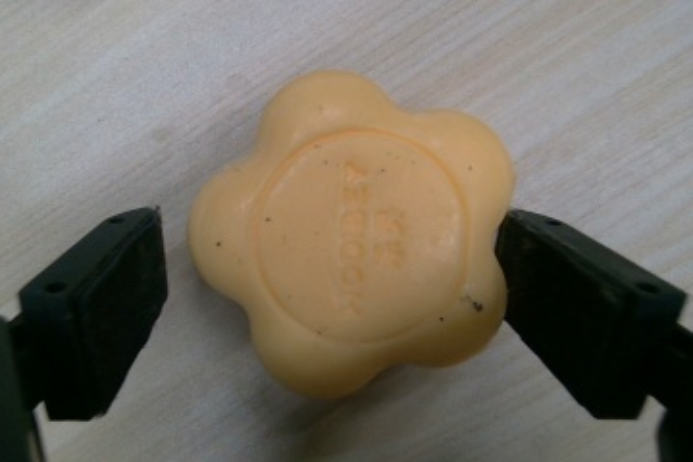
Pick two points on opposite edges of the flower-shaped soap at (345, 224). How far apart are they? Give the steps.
Physical size: about 5.9 cm
Endpoints: (253, 153), (490, 337)
Apparent size = sqrt((490 - 253)^2 + (337 - 153)^2) = 300 px
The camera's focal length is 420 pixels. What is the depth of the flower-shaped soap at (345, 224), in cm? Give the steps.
Distance from the camera = focal length * physical size / apparent size = 420 * 5.9 / 300 = 8.3 cm
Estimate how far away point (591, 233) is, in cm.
10.9
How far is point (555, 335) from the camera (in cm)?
7.5
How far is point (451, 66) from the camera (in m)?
0.108
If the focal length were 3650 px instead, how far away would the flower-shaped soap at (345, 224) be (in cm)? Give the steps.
Distance from the camera = focal length * physical size / apparent size = 3650 * 5.9 / 300 = 71.8 cm
